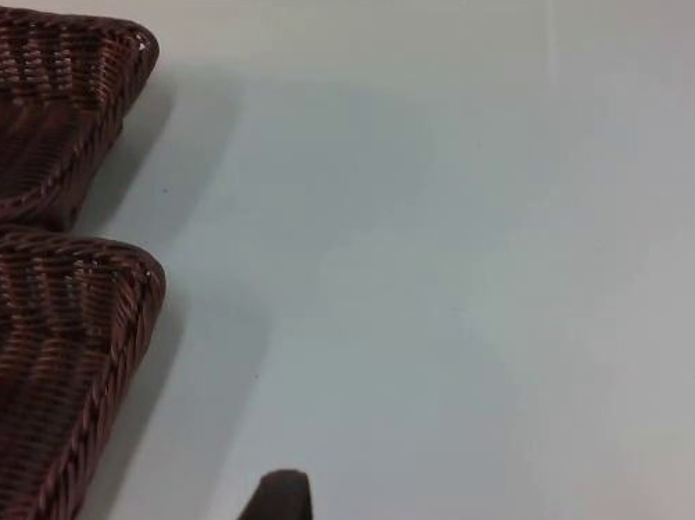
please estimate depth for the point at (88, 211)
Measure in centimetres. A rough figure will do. 56
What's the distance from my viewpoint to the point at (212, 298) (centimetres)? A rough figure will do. 51
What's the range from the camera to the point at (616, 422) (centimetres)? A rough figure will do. 44
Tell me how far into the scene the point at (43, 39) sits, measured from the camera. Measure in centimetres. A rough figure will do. 60
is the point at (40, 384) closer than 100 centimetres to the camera yep
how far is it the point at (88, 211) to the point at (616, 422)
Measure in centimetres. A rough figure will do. 36
